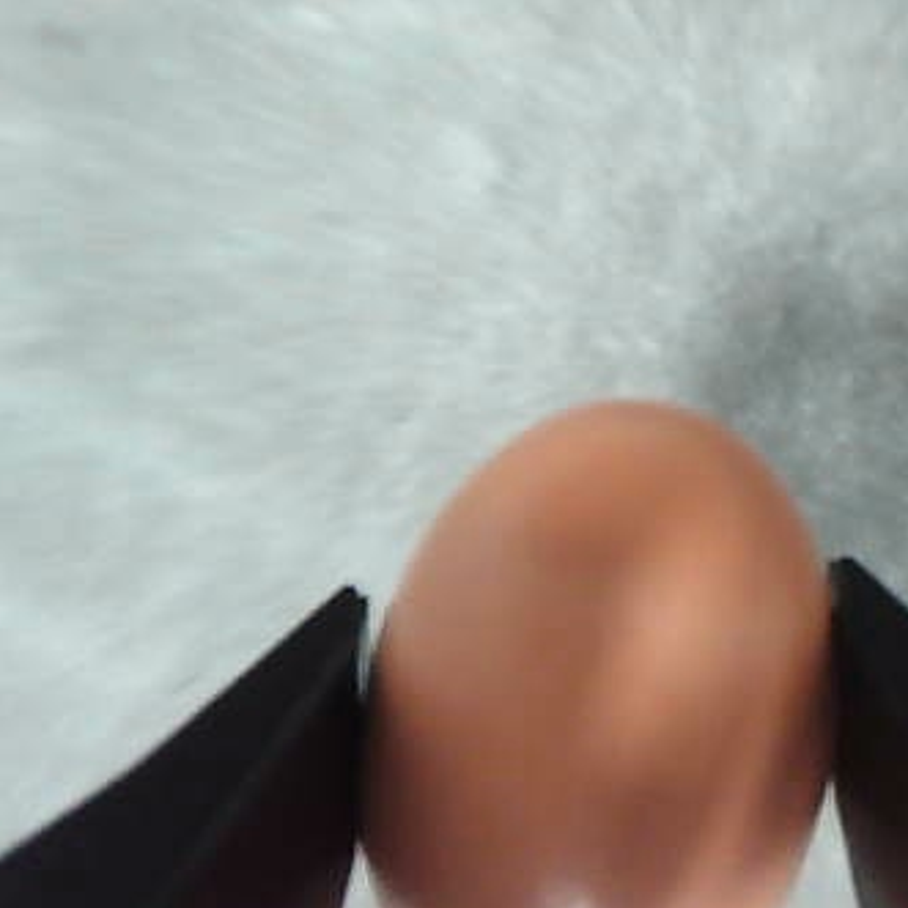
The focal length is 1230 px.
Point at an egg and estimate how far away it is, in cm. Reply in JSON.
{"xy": [602, 689], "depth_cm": 9.9}
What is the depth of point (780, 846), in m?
0.101
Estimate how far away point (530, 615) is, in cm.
10.3
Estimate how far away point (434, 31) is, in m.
0.189
